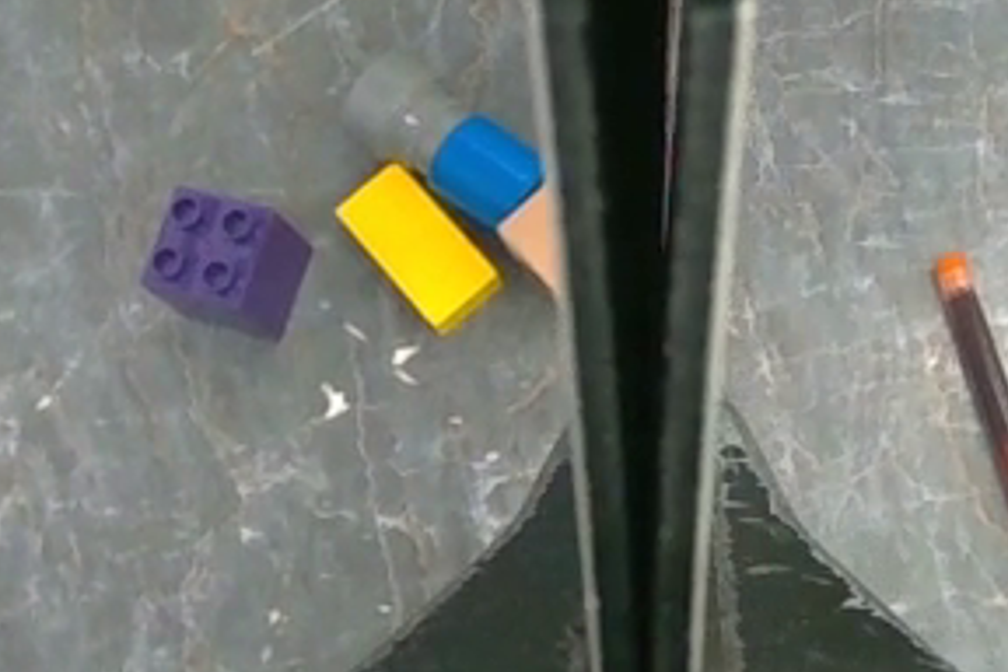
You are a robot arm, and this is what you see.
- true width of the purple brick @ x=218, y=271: 4.1 centimetres.
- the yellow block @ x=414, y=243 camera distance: 45.8 centimetres.
